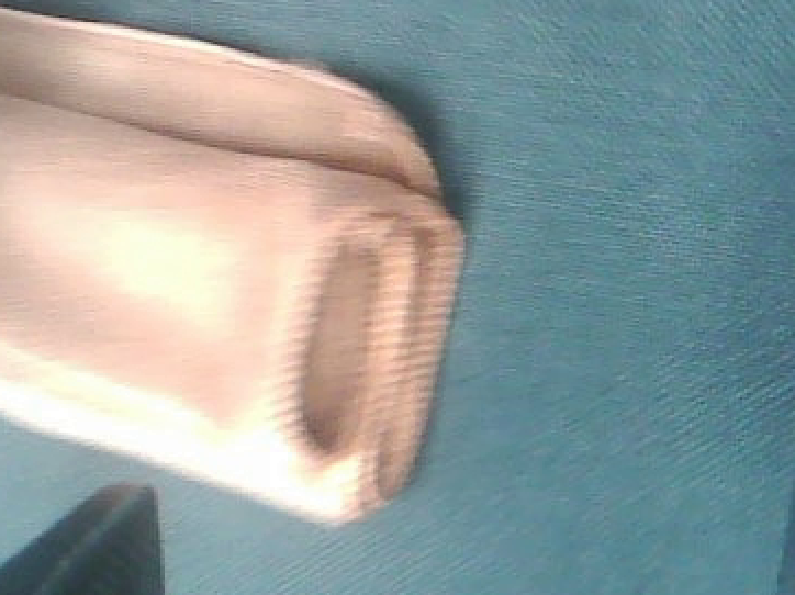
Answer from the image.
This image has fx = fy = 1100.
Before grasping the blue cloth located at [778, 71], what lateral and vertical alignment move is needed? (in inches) Approximately 2.7 inches to the right and 1.1 inches up.
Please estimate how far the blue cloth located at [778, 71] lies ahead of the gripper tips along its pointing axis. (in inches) 5.1 inches in the pointing direction.
